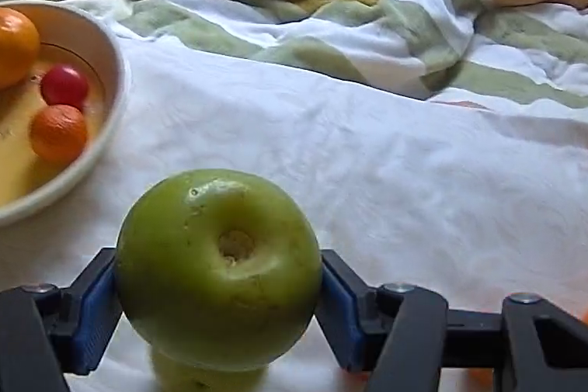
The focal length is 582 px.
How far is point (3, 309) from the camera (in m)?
0.090
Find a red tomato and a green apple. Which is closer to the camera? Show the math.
Red tomato: pixel (64, 85), depth ~ 35.0 cm
Green apple: pixel (219, 268), depth ~ 11.2 cm
Compare the depths: 11.2 < 35.0
Answer: green apple
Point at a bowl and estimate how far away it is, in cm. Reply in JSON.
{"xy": [98, 50], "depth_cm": 37.8}
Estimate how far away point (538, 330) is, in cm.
7.9
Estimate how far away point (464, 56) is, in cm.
66.7
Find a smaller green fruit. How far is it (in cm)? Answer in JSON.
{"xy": [207, 384], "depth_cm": 22.4}
